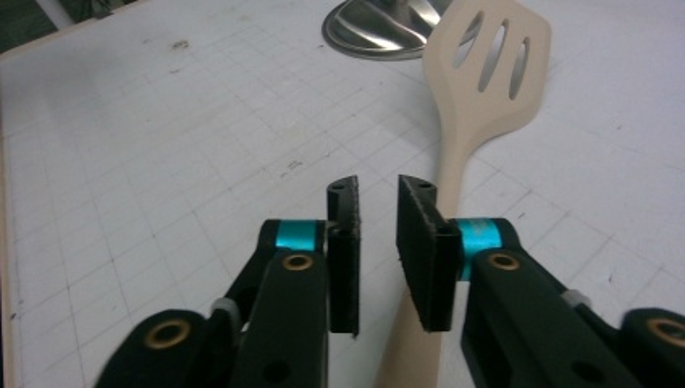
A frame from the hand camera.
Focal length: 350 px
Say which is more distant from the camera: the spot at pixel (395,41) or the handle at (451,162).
the spot at pixel (395,41)
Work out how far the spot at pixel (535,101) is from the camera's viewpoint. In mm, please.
~211 millimetres
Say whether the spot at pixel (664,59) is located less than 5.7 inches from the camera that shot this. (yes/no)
no
